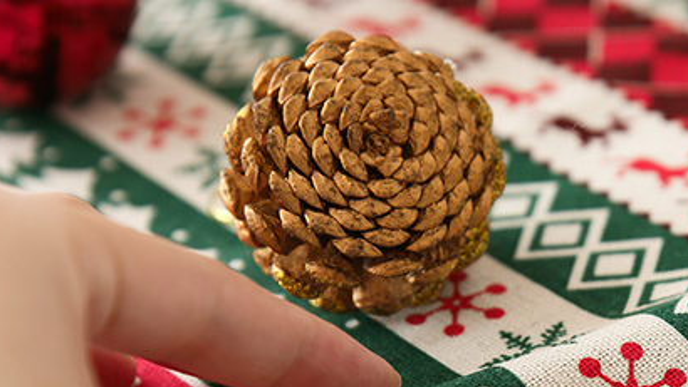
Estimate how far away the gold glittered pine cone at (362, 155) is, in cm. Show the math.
Edge pixels: (221, 173), (506, 173)
Real size ~ 4.9 cm
Size in the image = 506 - 221 = 285 px
Focal length ~ 1610 px
Depth = focal length * real size / size in the image = 1610 * 4.9 / 285 = 27.7 cm
